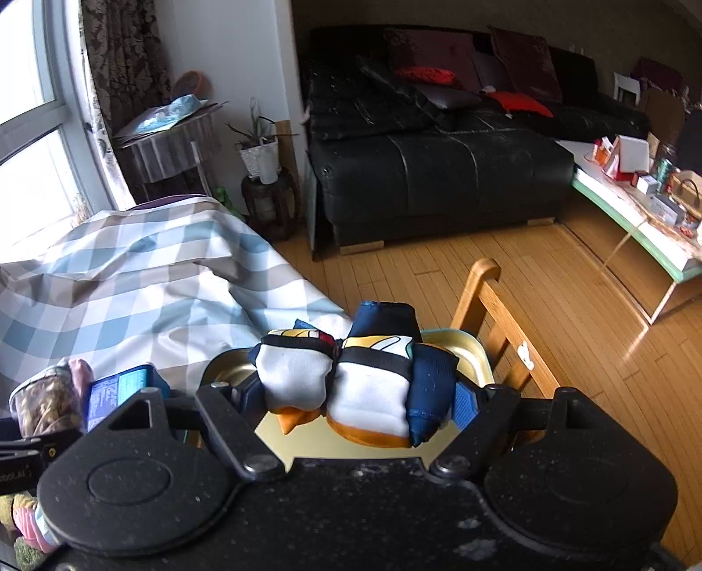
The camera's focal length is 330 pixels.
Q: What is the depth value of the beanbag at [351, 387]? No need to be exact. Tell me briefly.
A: 4 inches, roughly.
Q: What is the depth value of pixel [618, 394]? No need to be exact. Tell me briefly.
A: 26 inches, roughly.
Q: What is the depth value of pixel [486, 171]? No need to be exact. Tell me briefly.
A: 39 inches, roughly.
